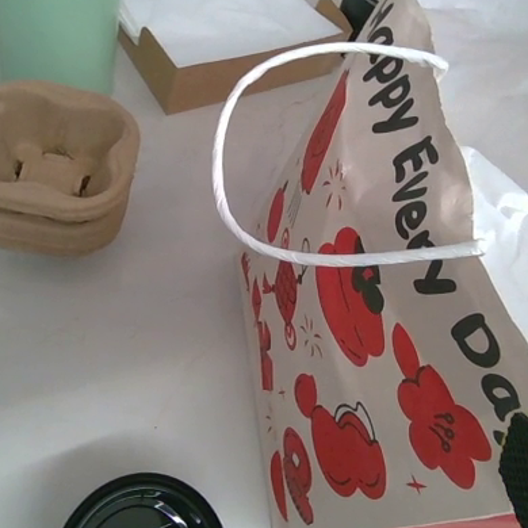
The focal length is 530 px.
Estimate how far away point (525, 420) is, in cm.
8.6
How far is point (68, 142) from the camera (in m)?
0.38
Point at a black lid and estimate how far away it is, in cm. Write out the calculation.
Pixel: (141, 520)
Edges: (69, 520), (218, 520)
Apparent span = 218 − 69 = 149 px
True span ≈ 7.8 cm
Depth = focal length × true span ÷ apparent span = 530 × 7.8 ÷ 149 = 27.7 cm
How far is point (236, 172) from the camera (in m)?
0.48
